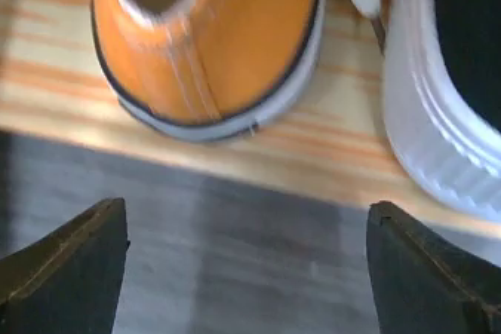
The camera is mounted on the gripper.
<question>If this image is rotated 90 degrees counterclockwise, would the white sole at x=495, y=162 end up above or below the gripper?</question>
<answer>Above.</answer>
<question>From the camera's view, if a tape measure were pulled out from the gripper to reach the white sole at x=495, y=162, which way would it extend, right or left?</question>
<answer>Right.</answer>
